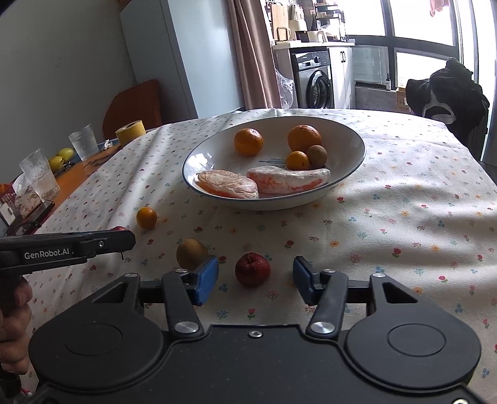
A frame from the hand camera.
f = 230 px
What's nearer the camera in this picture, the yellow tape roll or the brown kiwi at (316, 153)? Checking the yellow tape roll against the brown kiwi at (316, 153), the one with less depth is the brown kiwi.
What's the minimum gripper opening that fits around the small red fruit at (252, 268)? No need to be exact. Measured across, the small red fruit at (252, 268) comes to 24 millimetres.
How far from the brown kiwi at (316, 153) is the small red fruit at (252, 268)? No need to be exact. The direct distance between the small red fruit at (252, 268) and the brown kiwi at (316, 153) works out to 158 millimetres.
